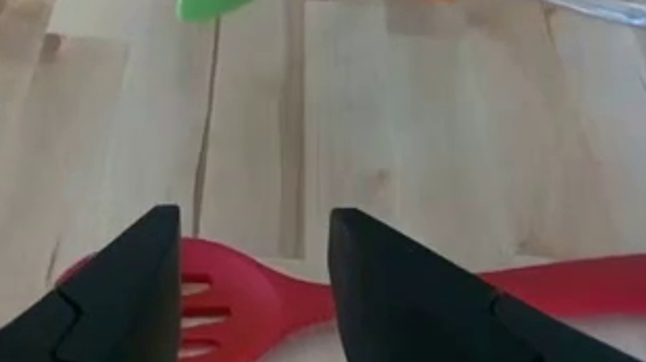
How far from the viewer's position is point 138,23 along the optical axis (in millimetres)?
331

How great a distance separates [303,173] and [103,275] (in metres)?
0.225

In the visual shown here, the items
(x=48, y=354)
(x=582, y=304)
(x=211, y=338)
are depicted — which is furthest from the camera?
(x=582, y=304)

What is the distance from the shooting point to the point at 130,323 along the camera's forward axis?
0.067m

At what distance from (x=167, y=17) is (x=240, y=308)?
16.5 centimetres

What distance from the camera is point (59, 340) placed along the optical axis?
6.2cm

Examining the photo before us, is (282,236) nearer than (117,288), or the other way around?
(117,288)

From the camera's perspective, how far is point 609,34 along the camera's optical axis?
389mm

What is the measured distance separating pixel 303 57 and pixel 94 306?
280 millimetres

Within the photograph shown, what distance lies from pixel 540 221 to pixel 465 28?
11.6 centimetres

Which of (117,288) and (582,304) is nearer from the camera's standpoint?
(117,288)

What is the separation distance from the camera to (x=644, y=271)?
0.963 ft

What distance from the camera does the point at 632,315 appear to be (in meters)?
0.295

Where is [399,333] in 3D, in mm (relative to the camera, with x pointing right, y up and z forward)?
(8, -18, 83)

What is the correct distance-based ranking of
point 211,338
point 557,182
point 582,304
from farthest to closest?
point 557,182 > point 582,304 > point 211,338

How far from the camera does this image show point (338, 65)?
1.119 feet

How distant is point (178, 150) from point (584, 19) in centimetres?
23.9

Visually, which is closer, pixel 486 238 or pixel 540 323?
pixel 540 323

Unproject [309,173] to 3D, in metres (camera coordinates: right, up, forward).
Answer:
(-0.007, 0.004, 0.302)

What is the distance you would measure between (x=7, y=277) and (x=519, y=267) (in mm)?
206

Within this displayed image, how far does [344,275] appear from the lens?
101 mm

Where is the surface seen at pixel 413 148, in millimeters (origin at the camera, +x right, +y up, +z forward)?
(40, 15, 321)

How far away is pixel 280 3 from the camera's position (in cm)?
35.7
